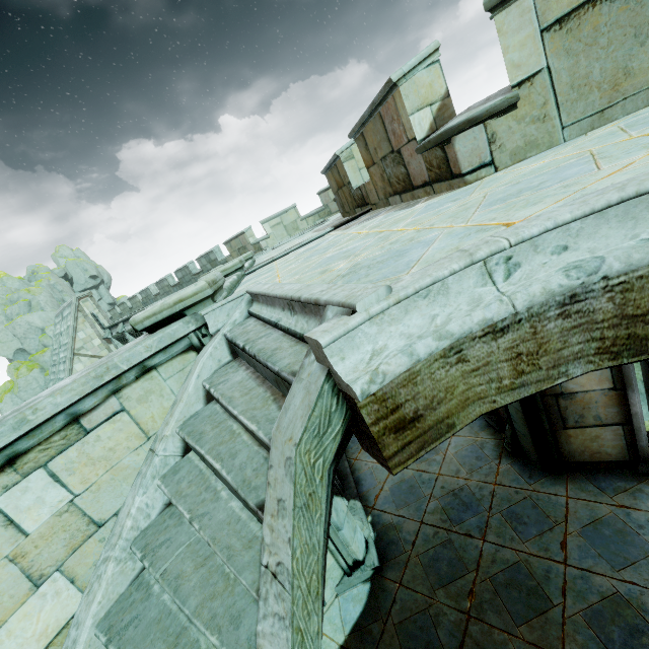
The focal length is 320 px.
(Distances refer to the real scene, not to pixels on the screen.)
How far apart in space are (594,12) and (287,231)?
16693 mm

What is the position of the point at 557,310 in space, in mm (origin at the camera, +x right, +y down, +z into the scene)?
(916, -54, 1277)

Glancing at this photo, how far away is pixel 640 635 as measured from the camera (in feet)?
10.5

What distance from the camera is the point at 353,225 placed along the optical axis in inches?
229

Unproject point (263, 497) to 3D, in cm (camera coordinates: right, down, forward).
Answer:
(-34, 95, 178)

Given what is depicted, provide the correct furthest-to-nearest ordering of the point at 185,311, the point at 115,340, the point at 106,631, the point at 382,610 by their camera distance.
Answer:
the point at 115,340 → the point at 382,610 → the point at 185,311 → the point at 106,631

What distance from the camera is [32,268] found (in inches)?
1876

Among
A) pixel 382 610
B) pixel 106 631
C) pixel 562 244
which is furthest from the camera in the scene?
pixel 382 610

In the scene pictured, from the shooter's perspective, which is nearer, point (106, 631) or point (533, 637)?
point (106, 631)

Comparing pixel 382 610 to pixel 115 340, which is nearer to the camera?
pixel 382 610

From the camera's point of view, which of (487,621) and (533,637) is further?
(487,621)

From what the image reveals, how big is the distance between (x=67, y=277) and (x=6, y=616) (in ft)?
210

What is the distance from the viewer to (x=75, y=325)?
26750 millimetres

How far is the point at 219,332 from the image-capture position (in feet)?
11.2

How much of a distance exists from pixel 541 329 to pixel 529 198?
1.01m

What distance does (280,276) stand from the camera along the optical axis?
404cm

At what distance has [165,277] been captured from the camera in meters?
25.7

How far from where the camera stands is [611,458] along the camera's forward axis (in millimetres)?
4551

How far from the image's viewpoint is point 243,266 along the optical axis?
23.9ft

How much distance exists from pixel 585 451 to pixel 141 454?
5.79 m

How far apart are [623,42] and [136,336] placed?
1137 inches

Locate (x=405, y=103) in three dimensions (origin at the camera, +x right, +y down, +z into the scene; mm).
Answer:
(973, -2663, 3918)

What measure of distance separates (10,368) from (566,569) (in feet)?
161
